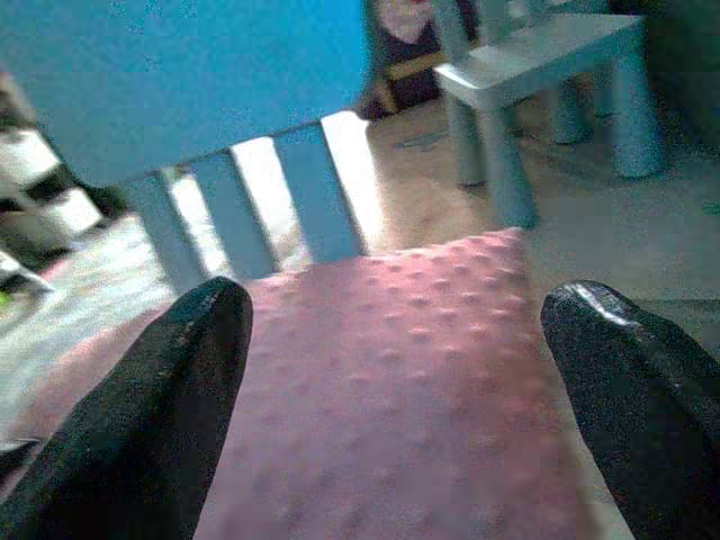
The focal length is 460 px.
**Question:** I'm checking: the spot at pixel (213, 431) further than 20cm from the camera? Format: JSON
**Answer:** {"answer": false}

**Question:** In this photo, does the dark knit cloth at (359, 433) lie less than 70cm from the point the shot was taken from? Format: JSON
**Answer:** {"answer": null}

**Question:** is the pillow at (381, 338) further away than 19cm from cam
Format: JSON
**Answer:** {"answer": true}

